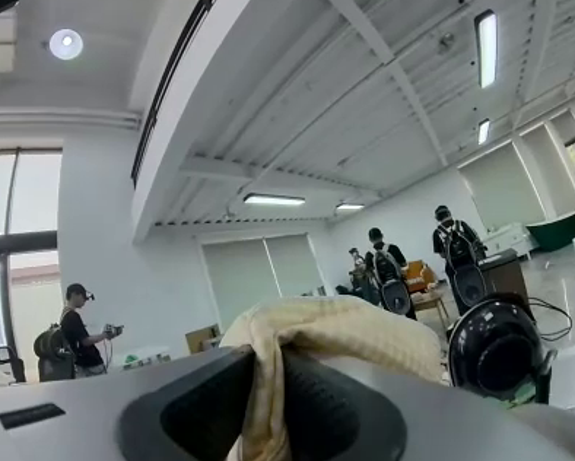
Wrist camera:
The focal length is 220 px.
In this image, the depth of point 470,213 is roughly 4.1 meters.
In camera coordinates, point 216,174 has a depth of 2.3 meters.
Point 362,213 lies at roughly 5.5 meters from the camera.
